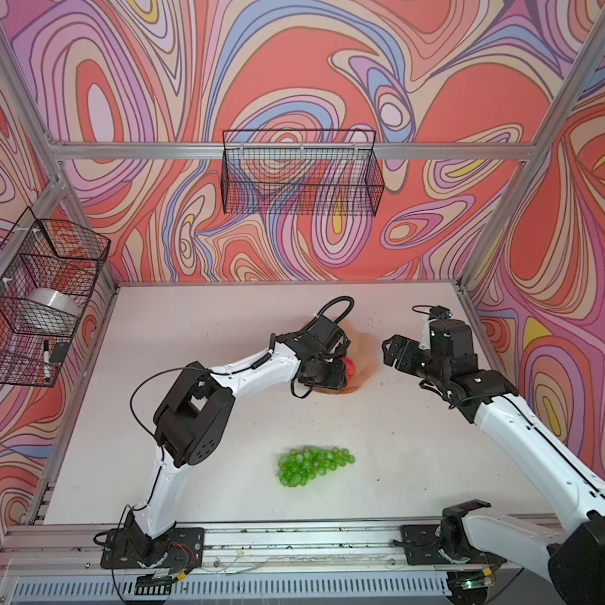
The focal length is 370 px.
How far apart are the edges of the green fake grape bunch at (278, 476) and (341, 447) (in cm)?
15.7
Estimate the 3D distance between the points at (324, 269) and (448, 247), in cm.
39.9
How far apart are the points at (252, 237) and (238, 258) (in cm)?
9.5
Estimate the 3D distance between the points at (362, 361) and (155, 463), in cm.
60.5
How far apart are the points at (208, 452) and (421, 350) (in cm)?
45.2
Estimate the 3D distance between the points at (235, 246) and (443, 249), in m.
0.672
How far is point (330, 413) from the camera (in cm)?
94.3
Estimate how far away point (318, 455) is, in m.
0.826
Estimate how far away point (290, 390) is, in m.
0.784
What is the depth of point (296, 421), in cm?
93.1
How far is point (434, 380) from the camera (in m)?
0.660
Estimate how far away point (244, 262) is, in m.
1.220
